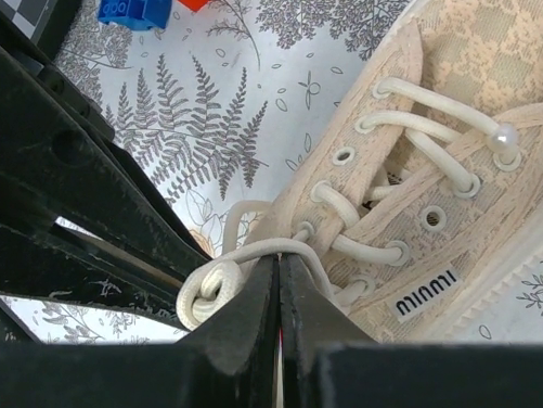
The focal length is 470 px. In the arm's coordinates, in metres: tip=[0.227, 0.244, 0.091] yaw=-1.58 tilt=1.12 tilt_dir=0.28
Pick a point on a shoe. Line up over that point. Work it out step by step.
Shoe: at (472, 153)
Going straight down, the gripper lands at: (280, 262)
Gap right in the image ≈ 0.055 m
Gap up in the image ≈ 0.035 m
Image right, in the arm's axes = (cos(yaw), sin(yaw)) = (cos(-1.58), sin(-1.58)) = (-0.009, -1.000)
Image up, in the arm's axes = (-sin(yaw), cos(yaw)) = (1.000, -0.009)
Move = gap right × image right + gap up × image up = 0.055 × (-0.009, -1.000) + 0.035 × (1.000, -0.009) = (0.035, -0.055) m
Goal = tip + move = (0.227, 0.244) + (0.035, -0.055) = (0.262, 0.189) m
Distance to move = √(0.035² + (-0.055)²) = 0.065 m
Lined up before the move (within 0.02 m)? 0.065 ≥ 0.02, so no
